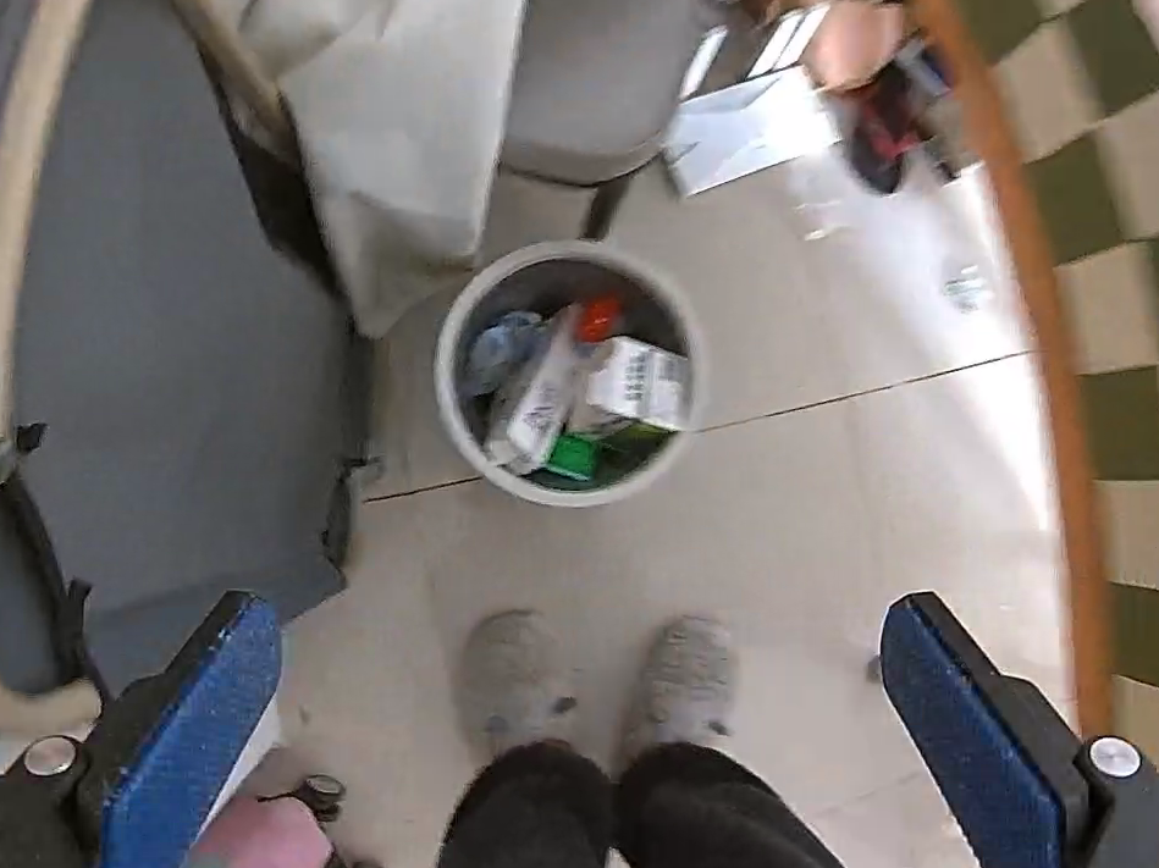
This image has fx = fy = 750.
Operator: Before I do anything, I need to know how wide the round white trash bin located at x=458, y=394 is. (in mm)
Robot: 247 millimetres
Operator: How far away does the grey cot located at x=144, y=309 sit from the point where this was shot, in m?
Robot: 0.359 metres
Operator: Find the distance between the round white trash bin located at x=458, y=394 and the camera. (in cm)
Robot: 69.7 centimetres
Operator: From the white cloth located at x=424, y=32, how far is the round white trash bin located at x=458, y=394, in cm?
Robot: 35.1 centimetres
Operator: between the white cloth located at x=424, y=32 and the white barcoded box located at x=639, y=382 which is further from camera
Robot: the white barcoded box
